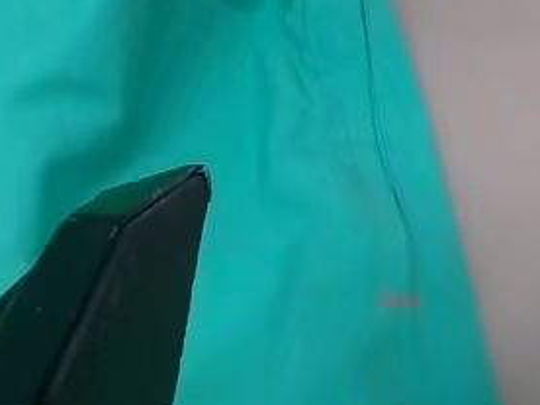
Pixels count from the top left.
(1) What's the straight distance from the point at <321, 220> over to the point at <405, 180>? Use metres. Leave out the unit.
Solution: 0.025
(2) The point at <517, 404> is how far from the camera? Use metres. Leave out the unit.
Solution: 0.174
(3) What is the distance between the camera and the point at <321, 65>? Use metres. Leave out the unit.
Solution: 0.225
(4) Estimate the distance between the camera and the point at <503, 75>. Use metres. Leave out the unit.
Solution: 0.232
